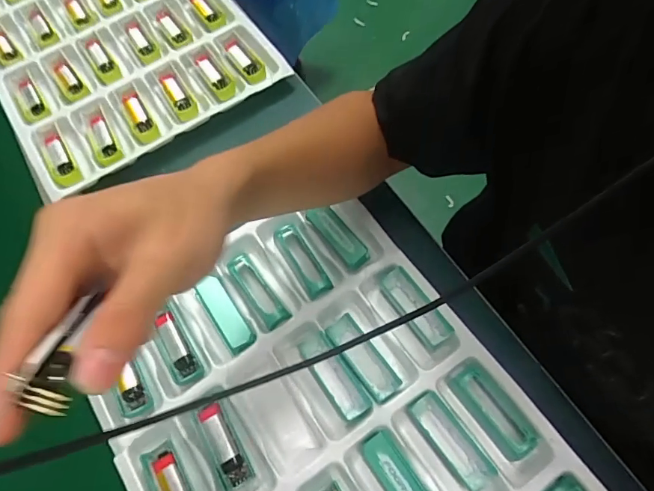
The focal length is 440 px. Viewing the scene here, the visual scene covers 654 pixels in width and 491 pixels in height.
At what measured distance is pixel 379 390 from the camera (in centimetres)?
40.3

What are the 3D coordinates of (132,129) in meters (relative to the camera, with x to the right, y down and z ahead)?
(-0.227, -0.136, 0.518)

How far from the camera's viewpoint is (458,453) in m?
0.38

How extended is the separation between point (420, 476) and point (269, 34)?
1.16 metres

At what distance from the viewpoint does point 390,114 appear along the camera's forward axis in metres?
0.35

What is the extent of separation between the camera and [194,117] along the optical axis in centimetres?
52.5

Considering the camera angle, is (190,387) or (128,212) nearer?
(128,212)

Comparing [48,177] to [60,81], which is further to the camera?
[60,81]

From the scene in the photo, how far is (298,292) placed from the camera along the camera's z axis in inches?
17.38

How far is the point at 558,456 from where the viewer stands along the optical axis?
356 millimetres

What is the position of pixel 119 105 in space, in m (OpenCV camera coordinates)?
(-0.249, -0.168, 0.531)

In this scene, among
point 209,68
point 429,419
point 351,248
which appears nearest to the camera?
point 429,419

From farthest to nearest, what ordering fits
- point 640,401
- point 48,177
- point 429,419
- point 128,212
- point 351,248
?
point 48,177 > point 351,248 > point 429,419 > point 640,401 > point 128,212

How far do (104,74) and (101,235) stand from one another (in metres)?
0.46

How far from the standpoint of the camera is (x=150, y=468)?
37.5cm

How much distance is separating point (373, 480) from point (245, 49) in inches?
19.60

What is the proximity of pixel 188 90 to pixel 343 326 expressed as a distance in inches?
13.55

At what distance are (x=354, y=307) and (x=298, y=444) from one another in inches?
5.22

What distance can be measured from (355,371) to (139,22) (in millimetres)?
514

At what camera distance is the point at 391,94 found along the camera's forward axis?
0.36 m

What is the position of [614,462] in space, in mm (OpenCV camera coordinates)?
(241, 182, 371)

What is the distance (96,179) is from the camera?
49.2cm

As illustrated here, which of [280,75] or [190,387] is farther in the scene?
[280,75]
